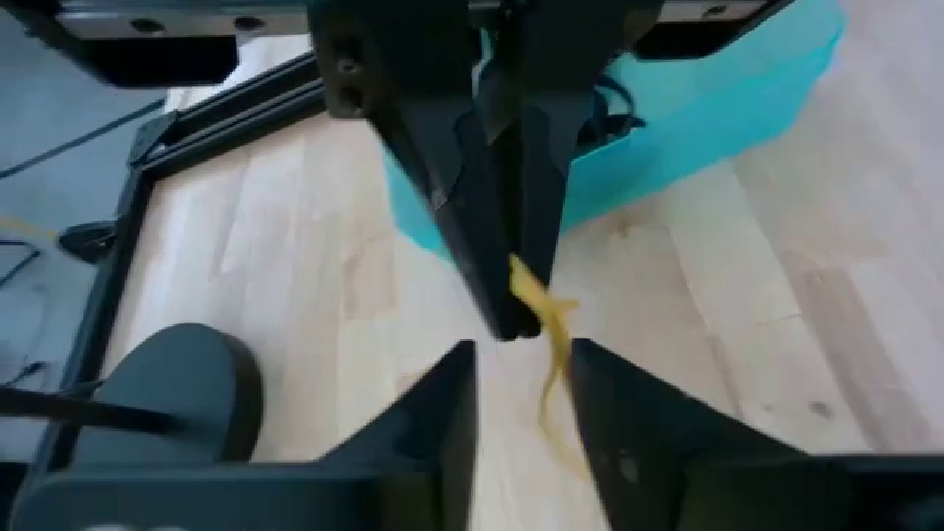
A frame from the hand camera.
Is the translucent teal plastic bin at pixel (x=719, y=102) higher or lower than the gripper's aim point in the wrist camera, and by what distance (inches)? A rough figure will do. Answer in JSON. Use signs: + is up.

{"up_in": 2}

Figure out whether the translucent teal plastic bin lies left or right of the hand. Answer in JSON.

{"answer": "right"}

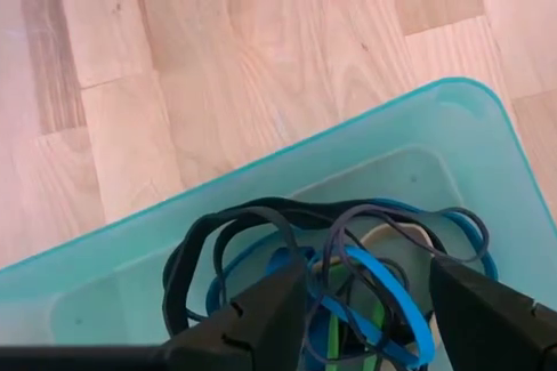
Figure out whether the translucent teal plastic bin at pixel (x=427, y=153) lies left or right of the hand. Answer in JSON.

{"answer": "right"}

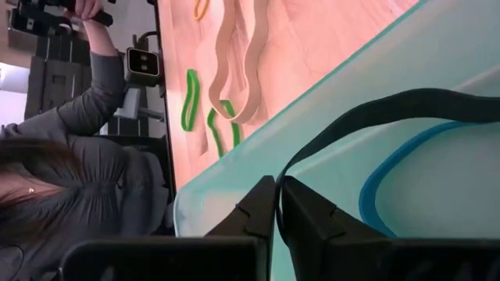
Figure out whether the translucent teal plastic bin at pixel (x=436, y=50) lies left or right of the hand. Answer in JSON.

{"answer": "right"}

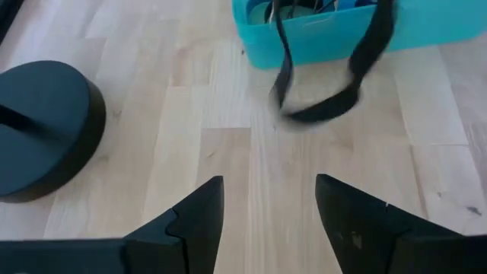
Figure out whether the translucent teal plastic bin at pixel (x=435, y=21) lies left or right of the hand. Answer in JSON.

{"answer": "right"}

